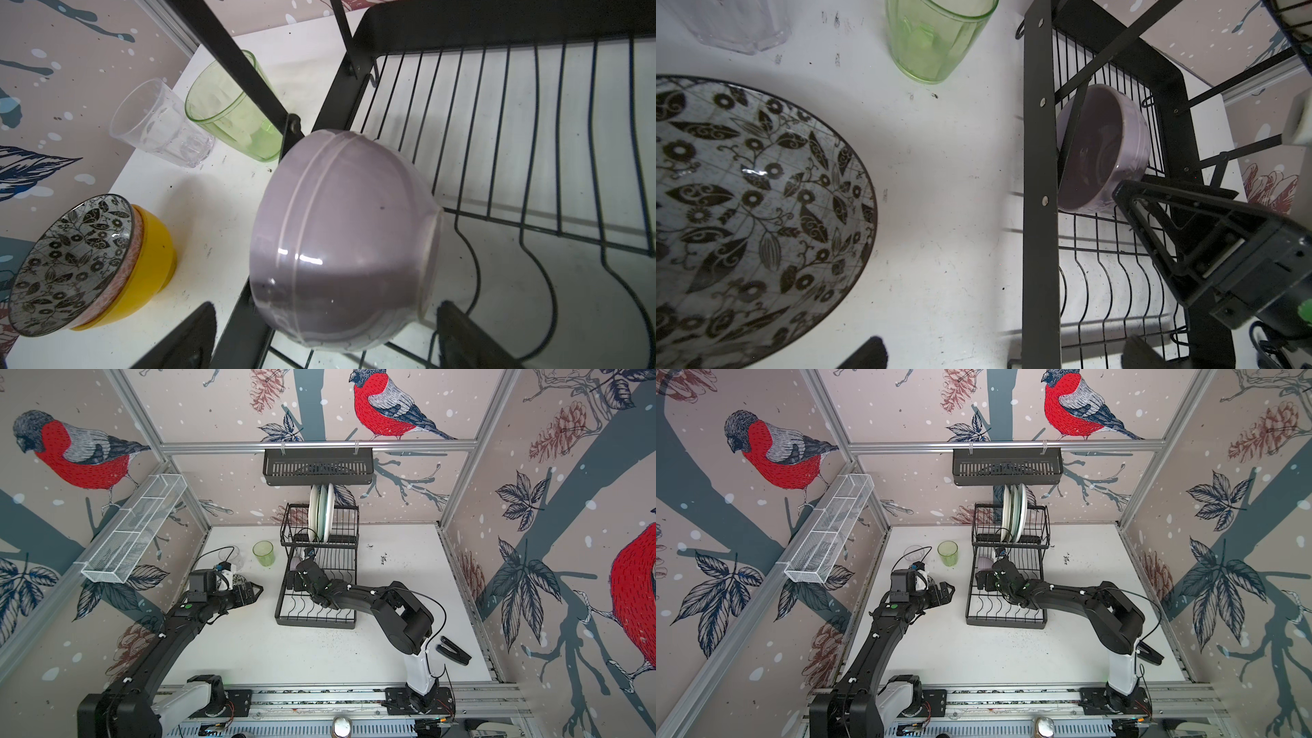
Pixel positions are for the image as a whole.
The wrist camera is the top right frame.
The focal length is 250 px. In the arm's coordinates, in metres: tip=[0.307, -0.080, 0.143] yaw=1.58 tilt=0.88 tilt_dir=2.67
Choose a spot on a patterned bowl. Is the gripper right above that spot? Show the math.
Patterned bowl: pixel (749, 221)
Where the gripper would land: (922, 313)
Error right in the image ≈ -0.108 m
Error up in the image ≈ 0.055 m
Image right, in the arm's axes = (cos(yaw), sin(yaw)) = (cos(1.58), sin(1.58)) = (-0.009, 1.000)
Image up, in the arm's axes = (-sin(yaw), cos(yaw)) = (-1.000, -0.009)
Move = error right * image right + error up * image up = -0.108 * (-0.009, 1.000) + 0.055 * (-1.000, -0.009) = (-0.054, -0.108) m
Goal = tip + move = (0.307, -0.080) + (-0.054, -0.108) = (0.253, -0.188) m
Distance to move = sqrt((-0.054)^2 + (-0.108)^2) = 0.121 m
Lined up (within 0.02 m)? 0.121 >= 0.02, so no
